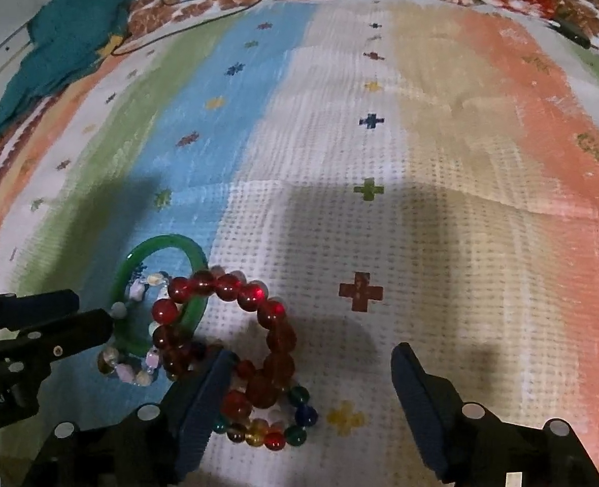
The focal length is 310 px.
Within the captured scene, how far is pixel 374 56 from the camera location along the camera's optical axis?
25.2 cm

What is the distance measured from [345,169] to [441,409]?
0.140 metres

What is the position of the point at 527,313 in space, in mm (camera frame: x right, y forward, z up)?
(108, 117, -30)

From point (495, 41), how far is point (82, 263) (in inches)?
18.53

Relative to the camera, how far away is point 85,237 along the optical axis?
0.681 feet

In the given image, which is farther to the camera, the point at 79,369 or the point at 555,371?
the point at 79,369

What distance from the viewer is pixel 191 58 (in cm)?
32.9

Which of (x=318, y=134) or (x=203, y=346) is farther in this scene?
(x=318, y=134)

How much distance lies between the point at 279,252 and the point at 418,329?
77mm

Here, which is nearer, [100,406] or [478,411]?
[478,411]

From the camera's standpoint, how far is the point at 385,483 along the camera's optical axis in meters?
0.096

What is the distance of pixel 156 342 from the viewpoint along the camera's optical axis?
13.3 centimetres

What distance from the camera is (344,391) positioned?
12.0 centimetres

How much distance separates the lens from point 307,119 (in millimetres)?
210

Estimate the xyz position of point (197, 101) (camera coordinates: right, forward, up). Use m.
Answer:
(-0.096, 0.263, 0.135)

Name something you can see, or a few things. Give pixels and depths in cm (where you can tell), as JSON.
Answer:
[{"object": "striped cloth", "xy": [469, 197], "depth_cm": 15.3}, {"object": "red bead bracelet", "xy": [266, 319]}]

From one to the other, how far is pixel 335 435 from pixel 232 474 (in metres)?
0.052

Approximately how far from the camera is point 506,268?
5.09 inches
